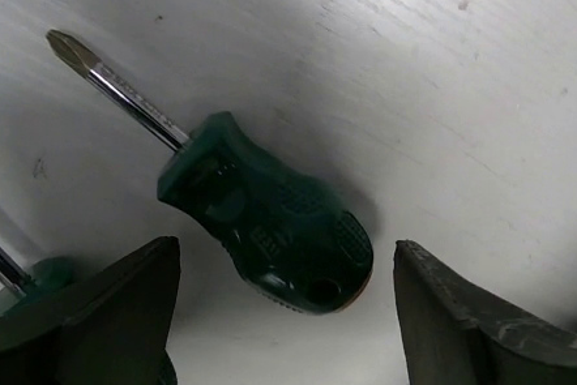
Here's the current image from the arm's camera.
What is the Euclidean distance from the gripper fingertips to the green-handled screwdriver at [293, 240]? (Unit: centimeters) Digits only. 2.4
